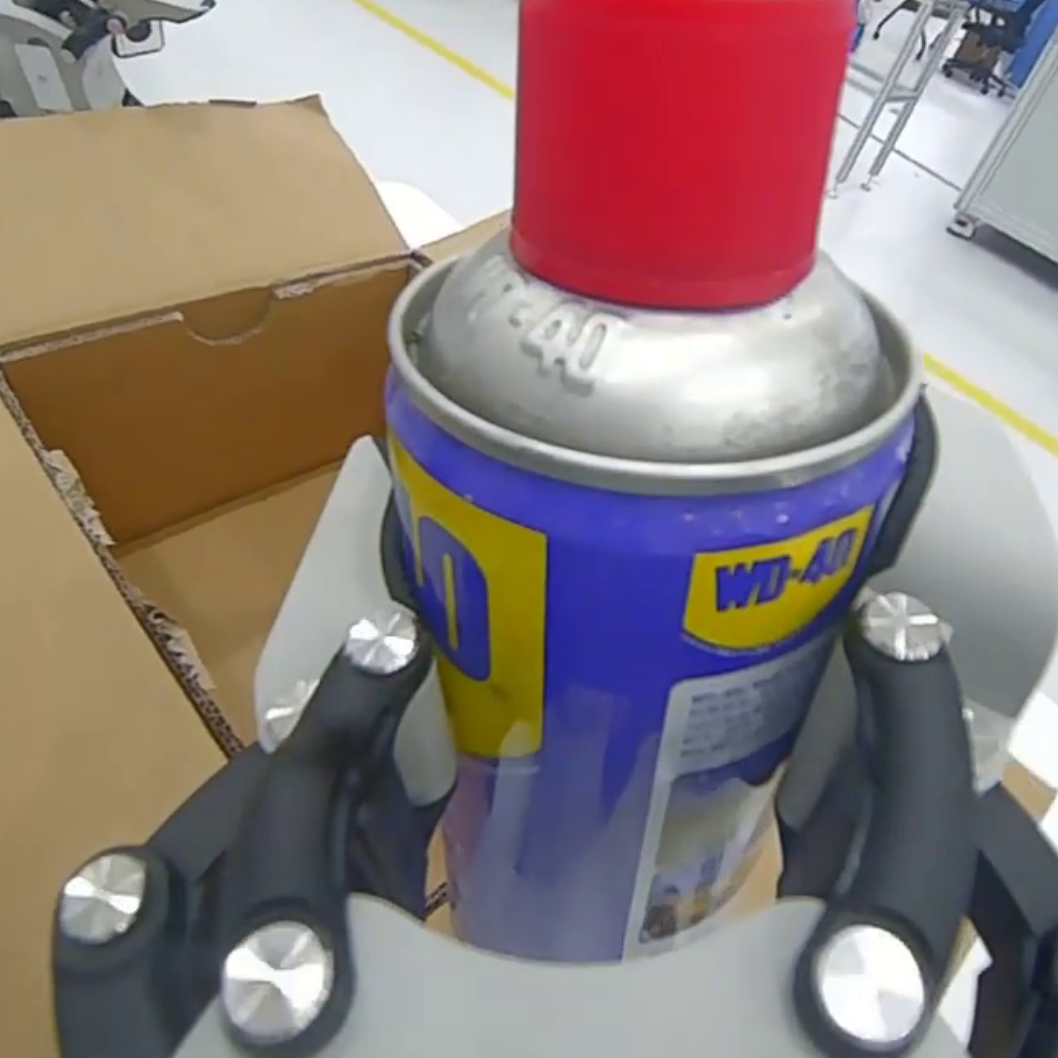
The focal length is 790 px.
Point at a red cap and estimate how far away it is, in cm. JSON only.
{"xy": [674, 87], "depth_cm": 6.9}
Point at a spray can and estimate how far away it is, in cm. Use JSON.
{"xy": [653, 419], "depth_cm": 7.7}
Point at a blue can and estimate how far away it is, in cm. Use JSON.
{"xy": [630, 653], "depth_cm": 8.5}
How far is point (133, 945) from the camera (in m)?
0.07
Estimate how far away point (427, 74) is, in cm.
305.6
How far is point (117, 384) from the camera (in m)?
0.39
